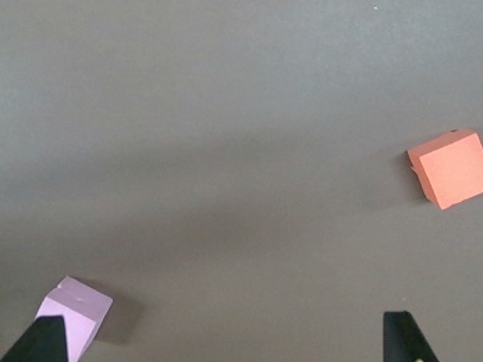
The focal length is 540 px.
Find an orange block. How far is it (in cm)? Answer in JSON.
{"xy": [451, 167], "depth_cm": 53.5}
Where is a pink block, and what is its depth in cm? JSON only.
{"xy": [81, 304], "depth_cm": 59.2}
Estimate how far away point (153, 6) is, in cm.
59.7
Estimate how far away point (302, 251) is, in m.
0.614
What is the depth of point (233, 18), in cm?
59.3
